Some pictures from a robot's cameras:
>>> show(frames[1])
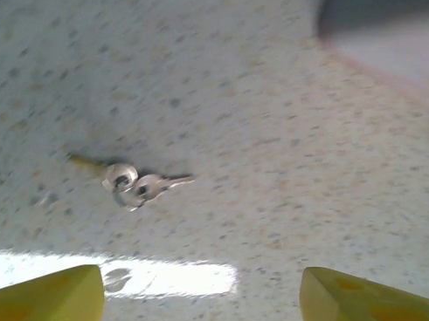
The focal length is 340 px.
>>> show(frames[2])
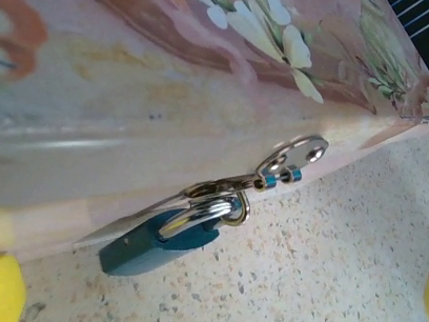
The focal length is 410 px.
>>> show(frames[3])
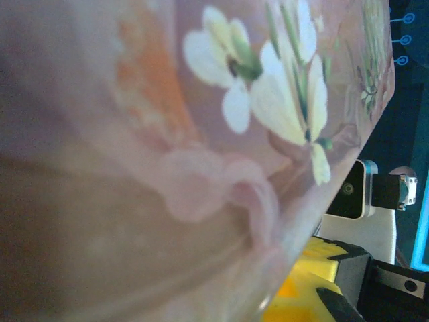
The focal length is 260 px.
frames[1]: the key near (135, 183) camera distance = 0.156 metres.
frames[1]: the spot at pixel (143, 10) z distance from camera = 0.144 metres.
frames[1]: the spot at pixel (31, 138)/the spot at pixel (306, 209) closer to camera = The spot at pixel (31, 138).
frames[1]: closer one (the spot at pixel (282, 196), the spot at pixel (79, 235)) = The spot at pixel (79, 235).
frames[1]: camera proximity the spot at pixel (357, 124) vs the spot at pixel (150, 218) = The spot at pixel (150, 218).
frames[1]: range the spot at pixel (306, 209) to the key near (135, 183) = 0.103 metres.
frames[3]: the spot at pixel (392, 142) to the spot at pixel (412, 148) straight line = 0.037 metres.
